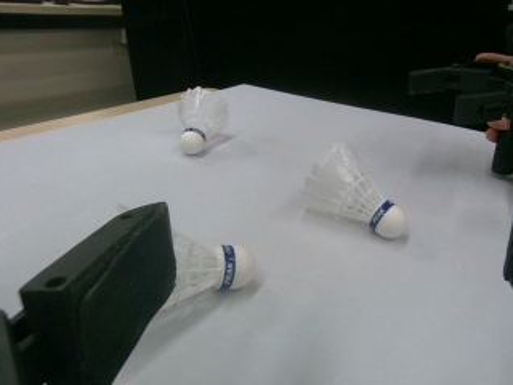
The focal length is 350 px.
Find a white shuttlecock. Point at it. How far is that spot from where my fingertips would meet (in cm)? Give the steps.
Where the fingertips would meet: at (333, 215), depth ≈ 11.4 cm
White shuttlecock: at (202, 106), depth ≈ 39.6 cm
Ahead = object depth - fingertip depth = 39.6 - 11.4 = 28.2 cm
Right of the fingertips ≈ -12.4 cm
Down from the fingertips ≈ -10.6 cm
Straight-line distance = sqrt(ahead^2 + right^2 + down^2) = sqrt(28.2^2 + (-12.4)^2 + (-10.6)^2) = 32.6 cm
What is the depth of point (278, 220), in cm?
27.9
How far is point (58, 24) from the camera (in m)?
1.203
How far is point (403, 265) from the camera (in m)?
0.241
